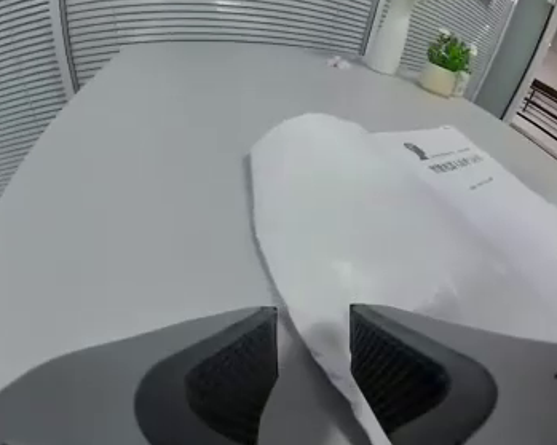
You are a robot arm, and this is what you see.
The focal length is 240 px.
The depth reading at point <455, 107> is forty-eight centimetres.
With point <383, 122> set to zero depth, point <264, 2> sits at twenty-six centimetres.
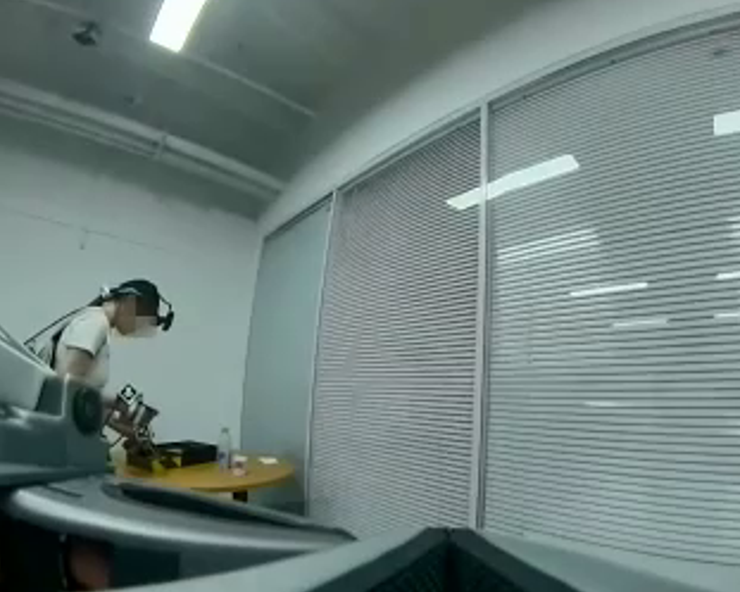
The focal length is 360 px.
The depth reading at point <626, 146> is ninety-four centimetres.
